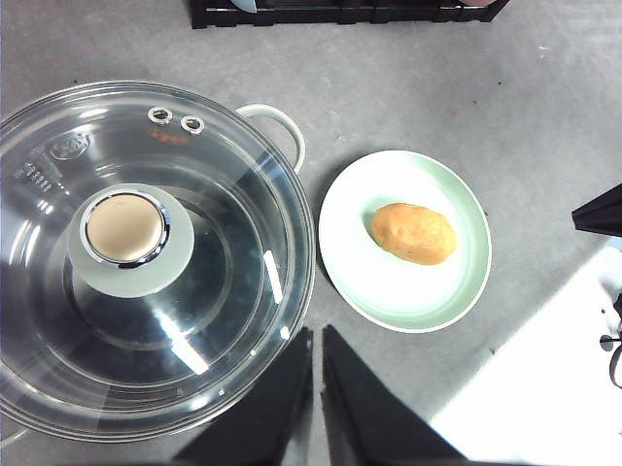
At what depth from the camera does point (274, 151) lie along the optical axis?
0.340 meters

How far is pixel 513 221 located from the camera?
0.549 meters

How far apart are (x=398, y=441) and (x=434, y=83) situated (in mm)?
565

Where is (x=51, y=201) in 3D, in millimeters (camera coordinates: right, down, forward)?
(-215, -24, 350)

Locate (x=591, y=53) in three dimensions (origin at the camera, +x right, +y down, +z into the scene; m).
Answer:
(0.398, -0.266, 0.658)

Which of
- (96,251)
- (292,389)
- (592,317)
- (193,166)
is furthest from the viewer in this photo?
(592,317)

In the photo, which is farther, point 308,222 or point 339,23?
point 339,23

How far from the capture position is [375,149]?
528 mm

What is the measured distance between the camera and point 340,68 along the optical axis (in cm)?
54.3

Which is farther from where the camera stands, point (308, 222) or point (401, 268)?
point (401, 268)

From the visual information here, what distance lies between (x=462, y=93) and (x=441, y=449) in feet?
1.890

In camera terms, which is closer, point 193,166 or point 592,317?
point 193,166

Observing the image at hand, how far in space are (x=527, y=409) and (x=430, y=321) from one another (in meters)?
0.148

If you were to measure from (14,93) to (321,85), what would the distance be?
32.0 cm

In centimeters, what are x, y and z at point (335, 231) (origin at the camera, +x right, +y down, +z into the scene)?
(1.3, -0.1, 48.0)

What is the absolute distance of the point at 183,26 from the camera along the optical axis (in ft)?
1.650

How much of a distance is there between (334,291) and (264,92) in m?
0.241

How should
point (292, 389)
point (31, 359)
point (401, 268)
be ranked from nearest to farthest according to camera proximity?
point (292, 389), point (31, 359), point (401, 268)

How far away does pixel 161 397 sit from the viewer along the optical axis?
316 millimetres

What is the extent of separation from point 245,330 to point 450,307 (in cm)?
22.9

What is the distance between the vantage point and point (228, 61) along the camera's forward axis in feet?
1.662

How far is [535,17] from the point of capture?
647 millimetres

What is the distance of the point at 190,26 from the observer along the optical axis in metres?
0.505
